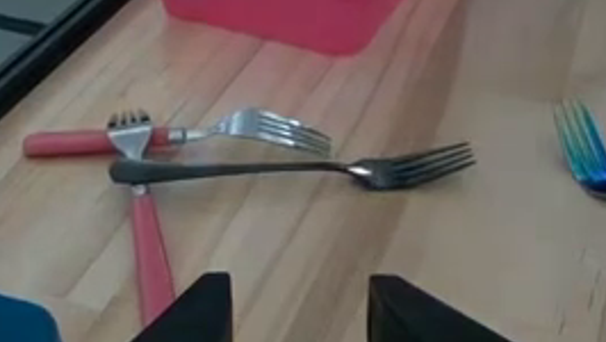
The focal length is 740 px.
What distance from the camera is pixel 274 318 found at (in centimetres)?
36.2

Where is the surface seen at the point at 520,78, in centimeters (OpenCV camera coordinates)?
(14.4, -6.1, 50.5)

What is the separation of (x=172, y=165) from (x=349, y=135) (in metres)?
0.114

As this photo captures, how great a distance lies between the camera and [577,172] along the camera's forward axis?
16.89 inches

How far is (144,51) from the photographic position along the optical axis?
544 mm

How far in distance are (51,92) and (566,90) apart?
347 millimetres

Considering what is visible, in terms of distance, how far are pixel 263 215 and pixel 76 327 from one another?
0.388ft

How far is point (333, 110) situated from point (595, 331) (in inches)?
8.23

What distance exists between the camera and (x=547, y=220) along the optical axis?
408 mm

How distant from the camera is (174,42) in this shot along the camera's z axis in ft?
1.807

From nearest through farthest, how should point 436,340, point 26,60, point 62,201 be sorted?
1. point 436,340
2. point 62,201
3. point 26,60

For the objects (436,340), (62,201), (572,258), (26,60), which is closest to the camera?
(436,340)

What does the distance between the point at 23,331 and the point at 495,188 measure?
265mm

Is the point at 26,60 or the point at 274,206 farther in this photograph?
the point at 26,60

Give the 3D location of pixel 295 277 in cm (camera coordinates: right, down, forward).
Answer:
(-0.5, 5.5, 38.2)

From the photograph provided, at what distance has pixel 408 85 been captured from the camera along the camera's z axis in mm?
503

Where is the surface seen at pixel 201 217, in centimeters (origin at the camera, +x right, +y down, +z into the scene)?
(-5.8, 2.7, 41.4)

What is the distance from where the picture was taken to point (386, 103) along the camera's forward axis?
0.488m

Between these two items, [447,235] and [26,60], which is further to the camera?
[26,60]

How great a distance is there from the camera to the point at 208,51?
1.776 ft

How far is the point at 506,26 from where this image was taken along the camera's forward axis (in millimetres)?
554

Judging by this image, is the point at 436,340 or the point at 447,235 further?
the point at 447,235

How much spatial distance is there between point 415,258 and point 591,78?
20.4 centimetres
